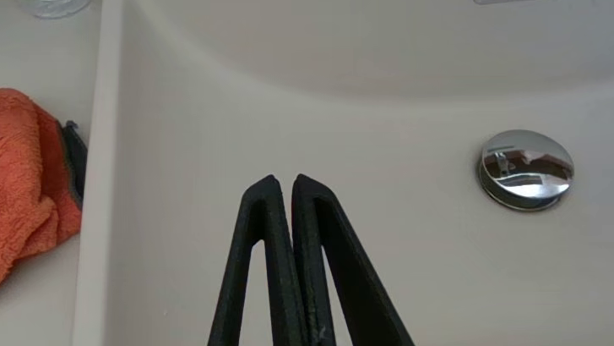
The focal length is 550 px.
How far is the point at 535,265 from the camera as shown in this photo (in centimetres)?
40.5

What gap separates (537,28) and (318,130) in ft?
0.61

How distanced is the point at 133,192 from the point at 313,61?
20.4 cm

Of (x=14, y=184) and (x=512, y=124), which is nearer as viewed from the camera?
(x=14, y=184)

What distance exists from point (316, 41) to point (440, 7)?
0.10 meters

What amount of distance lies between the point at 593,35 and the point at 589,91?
4.7 centimetres

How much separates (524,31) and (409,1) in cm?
10.0

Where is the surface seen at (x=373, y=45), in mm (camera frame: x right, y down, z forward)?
(50, -99, 449)

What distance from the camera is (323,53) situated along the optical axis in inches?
17.59

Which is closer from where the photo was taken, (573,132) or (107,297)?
(107,297)

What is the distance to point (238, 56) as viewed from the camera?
435 mm

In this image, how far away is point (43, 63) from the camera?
412 mm

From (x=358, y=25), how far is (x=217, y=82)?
117mm

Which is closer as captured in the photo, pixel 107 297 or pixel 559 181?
pixel 107 297

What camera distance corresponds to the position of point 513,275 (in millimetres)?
399

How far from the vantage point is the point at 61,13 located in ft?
1.44

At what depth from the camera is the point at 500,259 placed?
1.333 ft

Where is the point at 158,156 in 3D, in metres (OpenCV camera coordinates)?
(-0.097, -0.011, 0.351)

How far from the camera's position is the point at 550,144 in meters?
0.46

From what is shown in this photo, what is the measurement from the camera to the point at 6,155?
0.948ft

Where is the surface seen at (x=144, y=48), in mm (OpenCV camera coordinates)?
(-116, -88, 386)
